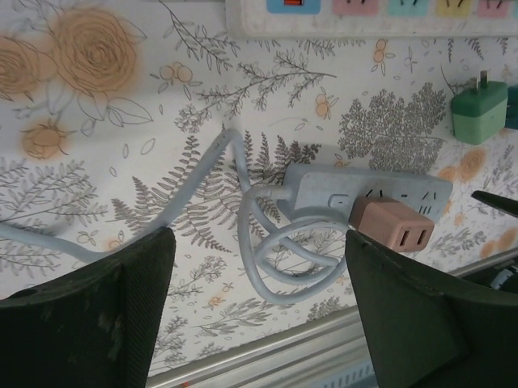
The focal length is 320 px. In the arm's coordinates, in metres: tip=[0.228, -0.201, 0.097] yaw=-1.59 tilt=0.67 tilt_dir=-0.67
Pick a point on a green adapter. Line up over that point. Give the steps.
Green adapter: at (479, 113)
Spot straight below the gripper: (205, 182)
Error right in the image: about 0.241 m
Error up in the image: about 0.040 m
Image right, in the arm's axes = (cos(yaw), sin(yaw)) = (cos(-1.59), sin(-1.59)) = (-0.019, -1.000)
Image up, in the arm's axes = (-sin(yaw), cos(yaw)) = (1.000, -0.019)
Move = error right * image right + error up * image up = 0.241 * (-0.019, -1.000) + 0.040 * (1.000, -0.019) = (0.035, -0.242) m
Goal = tip + move = (0.228, -0.201) + (0.035, -0.242) = (0.263, -0.443) m
Distance to move = sqrt(0.035^2 + (-0.242)^2) = 0.245 m
Lined up already (within 0.02 m)? 0.245 >= 0.02, so no
